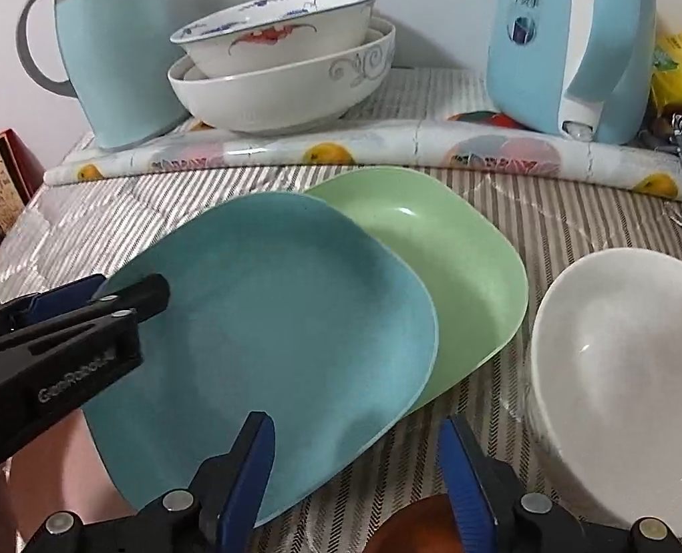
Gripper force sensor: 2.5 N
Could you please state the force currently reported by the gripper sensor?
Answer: The gripper force sensor reports 2.5 N.
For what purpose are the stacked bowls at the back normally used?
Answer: Bowls of this kind are normally used for holding and serving food.
Depth estimate for the green plate seen at 442,259, please. Reply in plain English.
Answer: Roughly 23 cm from the viewpoint.
Report the depth value at pixel 611,299. Reply in plain English.
Answer: Looks like 16 cm.
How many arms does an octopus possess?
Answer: Eight arms
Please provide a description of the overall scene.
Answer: Several dishes in teal, green, pink and white are arranged on a cloth-covered surface, with black and blue gripper parts extending into view. Behind them lie a roll of fruit-printed material, a stack of two white bowls, and light blue vessels on either side.
Let me know the depth of the blue plate seen at 268,345. Reply in plain English.
Answer: Close to 18 cm.
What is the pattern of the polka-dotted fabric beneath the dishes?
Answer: The fabric beneath the dishes is striped rather than polka-dotted.
